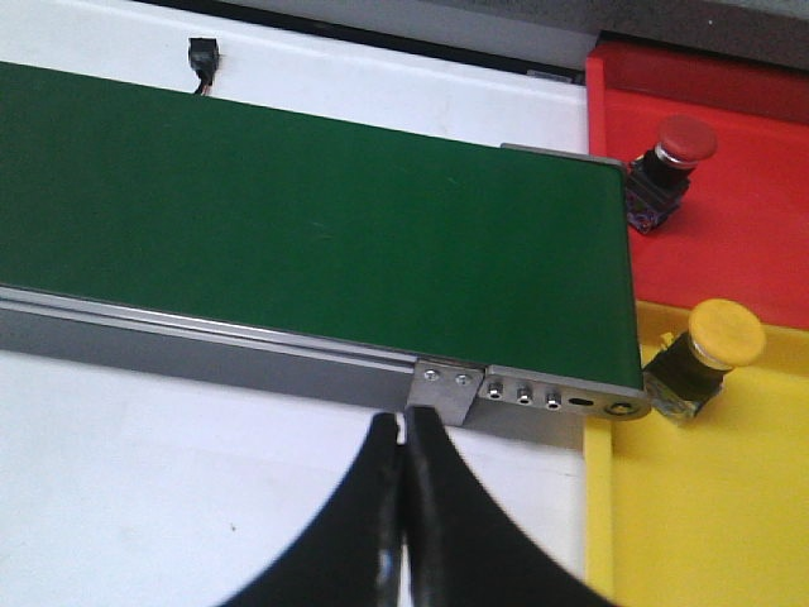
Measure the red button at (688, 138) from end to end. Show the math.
True span ≈ 3.6 cm
Opposite edges: (659, 138), (716, 138)
Span in pixels = 716 − 659 = 57 px
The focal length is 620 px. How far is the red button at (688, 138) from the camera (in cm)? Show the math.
Distance from the camera = focal length × true span ÷ span in pixels = 620 × 3.6 ÷ 57 = 39.2 cm
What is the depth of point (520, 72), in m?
0.533
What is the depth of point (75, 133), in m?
0.348
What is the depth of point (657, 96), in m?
0.526
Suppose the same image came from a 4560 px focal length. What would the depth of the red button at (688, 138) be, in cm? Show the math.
Distance from the camera = focal length × true span ÷ span in pixels = 4560 × 3.6 ÷ 57 = 288.0 cm
